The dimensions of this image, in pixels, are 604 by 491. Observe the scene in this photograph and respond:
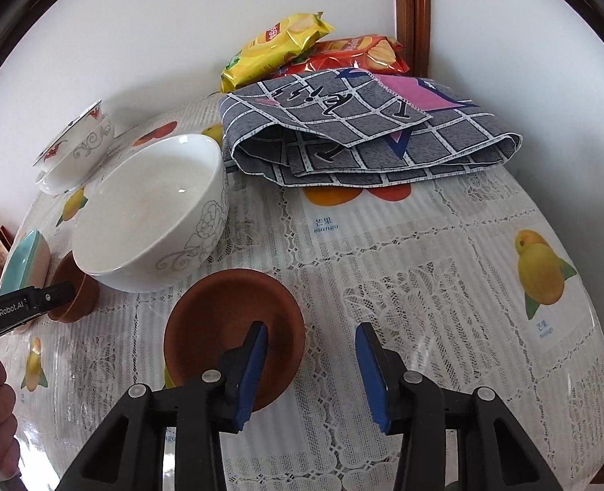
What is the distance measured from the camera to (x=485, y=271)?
0.136m

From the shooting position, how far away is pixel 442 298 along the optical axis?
0.131 metres

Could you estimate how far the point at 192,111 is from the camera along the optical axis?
360 mm

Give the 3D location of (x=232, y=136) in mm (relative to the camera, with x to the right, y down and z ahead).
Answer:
(-45, -71, 151)

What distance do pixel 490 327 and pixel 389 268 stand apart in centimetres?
7.5

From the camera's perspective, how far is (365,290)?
141 mm

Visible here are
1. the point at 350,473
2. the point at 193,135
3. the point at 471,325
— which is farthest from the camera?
the point at 193,135

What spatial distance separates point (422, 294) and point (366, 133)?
13.1 cm

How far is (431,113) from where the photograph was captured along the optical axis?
195mm

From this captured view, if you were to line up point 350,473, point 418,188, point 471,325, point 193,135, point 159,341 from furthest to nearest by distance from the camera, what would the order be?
1. point 418,188
2. point 193,135
3. point 159,341
4. point 471,325
5. point 350,473

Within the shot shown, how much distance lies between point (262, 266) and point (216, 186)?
0.059m

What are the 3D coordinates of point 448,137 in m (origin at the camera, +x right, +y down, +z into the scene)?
(0.123, -0.095, 0.175)

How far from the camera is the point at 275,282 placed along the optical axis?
121 mm

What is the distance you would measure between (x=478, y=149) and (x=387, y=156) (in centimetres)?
7.9

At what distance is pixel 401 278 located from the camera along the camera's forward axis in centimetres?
14.2

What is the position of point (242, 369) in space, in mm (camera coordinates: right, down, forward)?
(-20, 42, 77)

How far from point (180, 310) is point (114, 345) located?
0.088 m

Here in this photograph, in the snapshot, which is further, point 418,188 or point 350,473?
point 418,188

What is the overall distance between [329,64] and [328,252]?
11.41 inches

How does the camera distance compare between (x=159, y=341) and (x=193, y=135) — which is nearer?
(x=159, y=341)

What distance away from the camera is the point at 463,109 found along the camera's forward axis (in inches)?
7.35

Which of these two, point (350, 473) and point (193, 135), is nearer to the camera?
point (350, 473)

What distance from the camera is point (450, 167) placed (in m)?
0.177
